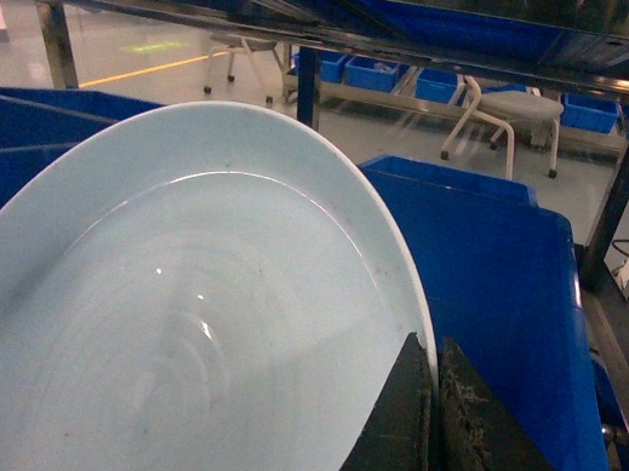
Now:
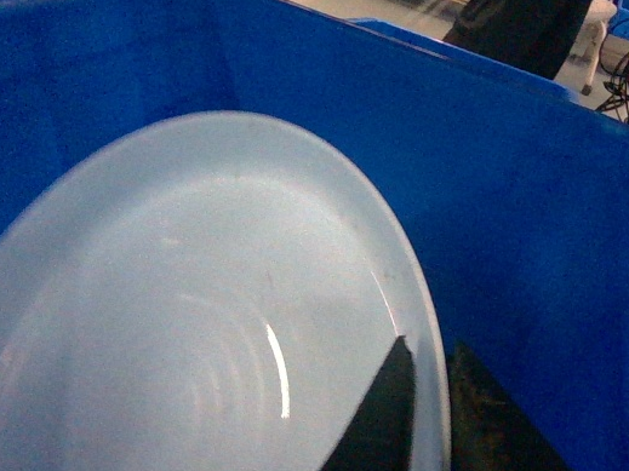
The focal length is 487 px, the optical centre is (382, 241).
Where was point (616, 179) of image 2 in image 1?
[549, 239]
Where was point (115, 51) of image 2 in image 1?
hidden
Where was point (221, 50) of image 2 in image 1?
hidden
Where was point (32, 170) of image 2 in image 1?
hidden
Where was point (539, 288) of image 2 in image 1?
[524, 306]
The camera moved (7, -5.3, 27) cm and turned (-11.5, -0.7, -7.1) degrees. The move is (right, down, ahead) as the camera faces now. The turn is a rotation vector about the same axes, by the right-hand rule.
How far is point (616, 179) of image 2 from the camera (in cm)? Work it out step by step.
In image 1: (549, 239)
Lens distortion: small
Without the rotation = (549, 239) rotated by (11.5, 0.7, 7.1) degrees = (564, 162)
Parallax in x = 564 − 616 = -52 px
Pixels from centre = 564 − 382 = 182 px
Depth = (focal length × move right − pixels from centre × move ahead) / parallax = (487 × 7 − 182 × 27) / (-52) = (3409 − 4914) / (-52) = -1505 / (-52) = 28.9 cm
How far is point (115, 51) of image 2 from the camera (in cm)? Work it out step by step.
In image 1: hidden, so can't triangulate
Depth ≈ 28.6 cm
